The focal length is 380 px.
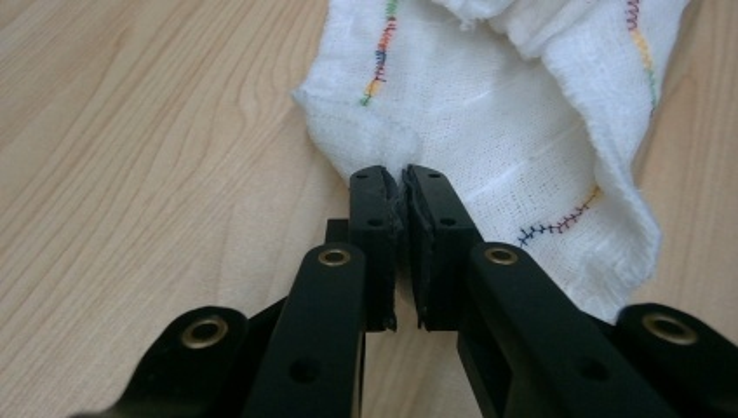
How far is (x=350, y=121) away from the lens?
0.393 ft

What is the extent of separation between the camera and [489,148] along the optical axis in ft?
0.425

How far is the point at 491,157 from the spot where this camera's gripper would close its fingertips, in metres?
0.041

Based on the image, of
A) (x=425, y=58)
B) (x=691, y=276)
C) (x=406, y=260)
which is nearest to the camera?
(x=406, y=260)

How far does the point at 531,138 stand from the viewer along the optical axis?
123 millimetres

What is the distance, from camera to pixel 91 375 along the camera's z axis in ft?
0.387

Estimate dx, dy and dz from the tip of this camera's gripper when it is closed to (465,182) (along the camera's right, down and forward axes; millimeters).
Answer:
(23, -11, 16)

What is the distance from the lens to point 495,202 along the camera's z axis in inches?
4.76

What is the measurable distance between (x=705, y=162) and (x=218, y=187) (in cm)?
18.2

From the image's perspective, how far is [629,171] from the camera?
103 mm

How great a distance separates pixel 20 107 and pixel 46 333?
101 mm

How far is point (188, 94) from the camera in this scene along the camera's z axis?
0.159 m

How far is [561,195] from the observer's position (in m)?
0.110

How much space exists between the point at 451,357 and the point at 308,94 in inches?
4.20

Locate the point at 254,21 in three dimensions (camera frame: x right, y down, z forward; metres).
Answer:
(-0.053, -0.087, 0.174)

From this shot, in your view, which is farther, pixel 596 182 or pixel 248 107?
pixel 248 107

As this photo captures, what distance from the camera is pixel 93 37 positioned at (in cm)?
17.3

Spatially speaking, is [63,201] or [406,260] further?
[63,201]

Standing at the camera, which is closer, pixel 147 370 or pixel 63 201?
pixel 147 370

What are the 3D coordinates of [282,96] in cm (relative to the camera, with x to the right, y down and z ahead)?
(-3.6, -4.7, 15.7)

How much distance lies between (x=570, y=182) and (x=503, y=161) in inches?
0.89

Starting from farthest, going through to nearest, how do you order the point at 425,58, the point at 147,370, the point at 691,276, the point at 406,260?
the point at 425,58 → the point at 691,276 → the point at 406,260 → the point at 147,370

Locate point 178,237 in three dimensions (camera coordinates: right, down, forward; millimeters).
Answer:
(-68, 10, 134)

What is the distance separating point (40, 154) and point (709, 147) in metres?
0.260

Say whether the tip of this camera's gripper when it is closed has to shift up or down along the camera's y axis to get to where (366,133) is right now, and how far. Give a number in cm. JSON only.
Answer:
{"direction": "up", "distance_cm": 2.5}

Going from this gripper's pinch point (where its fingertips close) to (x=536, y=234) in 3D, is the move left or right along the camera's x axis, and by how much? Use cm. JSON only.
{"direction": "right", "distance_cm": 4.0}

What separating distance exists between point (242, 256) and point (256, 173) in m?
0.033
